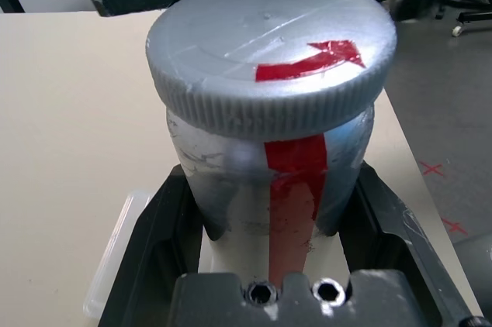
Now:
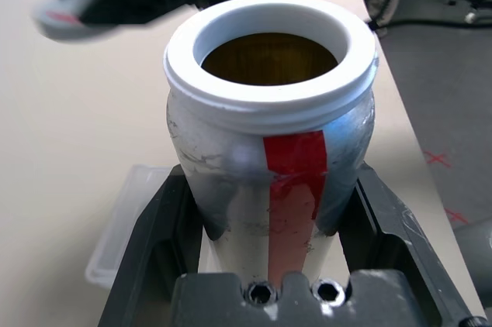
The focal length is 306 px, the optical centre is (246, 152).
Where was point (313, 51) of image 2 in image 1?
moved
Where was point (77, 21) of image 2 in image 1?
moved
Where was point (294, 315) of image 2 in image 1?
on the gripper
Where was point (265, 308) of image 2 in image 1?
on the gripper
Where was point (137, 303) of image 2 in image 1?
on the gripper
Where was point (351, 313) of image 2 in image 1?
on the gripper
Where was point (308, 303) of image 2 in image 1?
on the gripper
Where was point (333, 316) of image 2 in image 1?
on the gripper
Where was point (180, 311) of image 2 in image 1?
on the gripper
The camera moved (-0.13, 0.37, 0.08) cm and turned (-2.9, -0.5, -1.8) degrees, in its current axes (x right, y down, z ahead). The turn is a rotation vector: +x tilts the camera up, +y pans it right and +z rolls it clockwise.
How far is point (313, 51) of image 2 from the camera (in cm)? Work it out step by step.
Match in image 1: it moved, so can't triangulate
Estimated depth: about 9.4 cm
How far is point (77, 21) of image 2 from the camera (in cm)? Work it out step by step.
Match in image 1: it moved, so can't triangulate
Estimated depth: about 15.0 cm
